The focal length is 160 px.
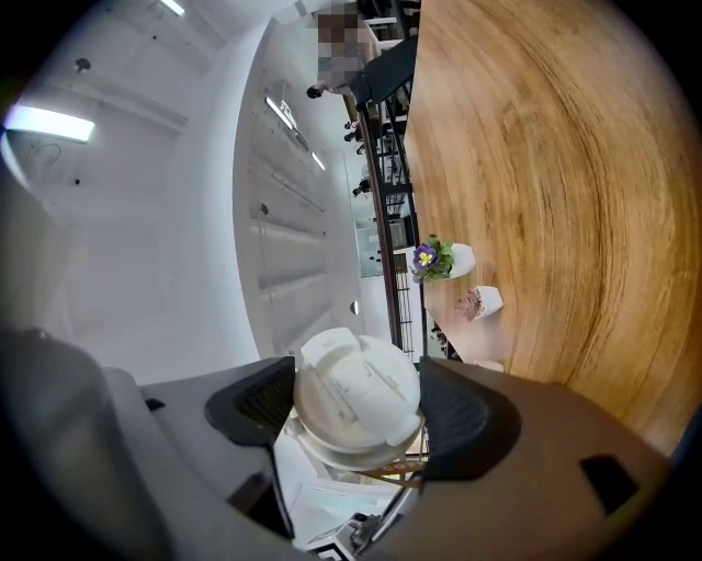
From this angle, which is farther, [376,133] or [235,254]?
[376,133]

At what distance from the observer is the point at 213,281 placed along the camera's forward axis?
1.284m

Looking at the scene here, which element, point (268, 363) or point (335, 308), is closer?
point (268, 363)

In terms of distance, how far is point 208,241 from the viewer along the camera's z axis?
1.252 meters

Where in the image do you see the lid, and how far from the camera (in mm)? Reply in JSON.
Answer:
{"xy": [358, 400], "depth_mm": 72}

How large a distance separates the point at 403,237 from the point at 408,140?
489.4cm

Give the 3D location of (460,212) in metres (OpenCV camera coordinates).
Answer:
(0.271, -0.173, 0.372)

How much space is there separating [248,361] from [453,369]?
1797 mm

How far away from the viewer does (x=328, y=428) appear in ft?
0.210

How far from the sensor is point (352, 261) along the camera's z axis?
18.555ft

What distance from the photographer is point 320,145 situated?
437.5cm

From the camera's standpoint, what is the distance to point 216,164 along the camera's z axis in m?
1.160

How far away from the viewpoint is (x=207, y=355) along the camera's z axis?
4.750 feet

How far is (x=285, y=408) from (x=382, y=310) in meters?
5.687

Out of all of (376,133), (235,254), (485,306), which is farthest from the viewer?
(376,133)

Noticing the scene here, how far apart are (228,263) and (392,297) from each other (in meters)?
1.354

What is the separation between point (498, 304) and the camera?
0.800ft

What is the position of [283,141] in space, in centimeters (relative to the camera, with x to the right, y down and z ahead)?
(-194.6, -371.0, 353.2)
